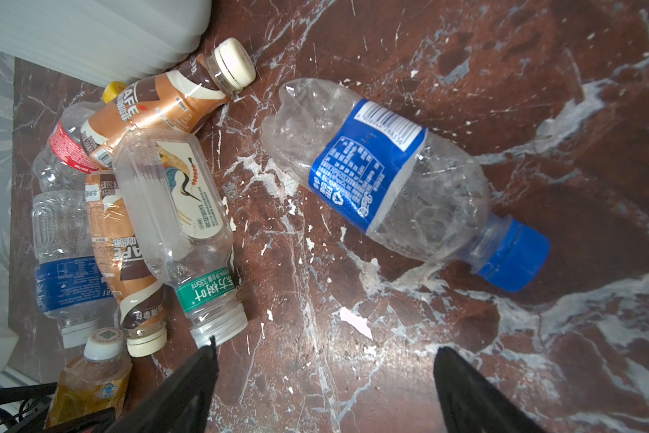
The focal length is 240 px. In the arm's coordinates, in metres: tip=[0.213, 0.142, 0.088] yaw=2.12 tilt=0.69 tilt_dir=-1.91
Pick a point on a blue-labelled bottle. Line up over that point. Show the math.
Blue-labelled bottle: pixel (382, 169)
Going straight down, the gripper lands at: (374, 303)
Offset right in the image ≈ 0.015 m
Offset up in the image ≈ 0.076 m
Image right, in the arm's axes = (cos(yaw), sin(yaw)) = (cos(2.12), sin(2.12)) = (-0.522, 0.853)
Image up, in the arm's axes = (-sin(yaw), cos(yaw)) = (-0.853, -0.522)
Move = offset right · image right + offset up · image up = 0.015 · (-0.522, 0.853) + 0.076 · (-0.853, -0.522) = (-0.073, -0.027) m
Target = tip + move = (0.213, 0.142) + (-0.073, -0.027) = (0.140, 0.115) m
Length of the move = √((-0.073)² + (-0.027)²) = 0.078 m
Lined up already (within 0.02 m)? 0.078 ≥ 0.02, so no
